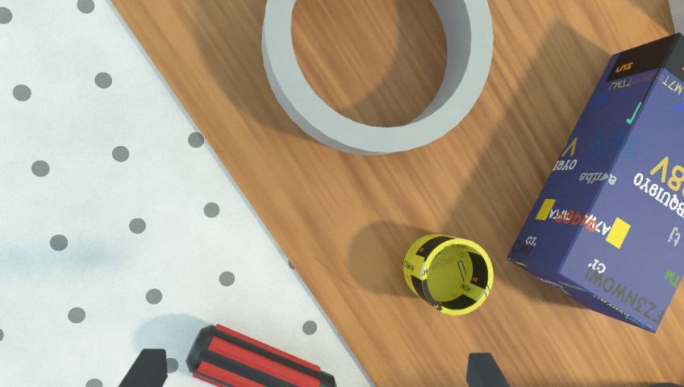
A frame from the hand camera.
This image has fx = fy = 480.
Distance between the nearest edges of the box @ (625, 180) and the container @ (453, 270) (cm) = 2.0
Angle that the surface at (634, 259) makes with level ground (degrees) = 0
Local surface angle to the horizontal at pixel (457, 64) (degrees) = 90
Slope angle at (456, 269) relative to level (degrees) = 0
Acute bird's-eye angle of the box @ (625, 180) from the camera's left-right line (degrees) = 60
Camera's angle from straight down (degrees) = 12
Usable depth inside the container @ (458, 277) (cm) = 1.9
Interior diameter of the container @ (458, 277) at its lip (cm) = 2.8
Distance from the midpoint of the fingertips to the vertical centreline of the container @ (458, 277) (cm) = 7.0
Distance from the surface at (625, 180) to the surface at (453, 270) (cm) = 8.2
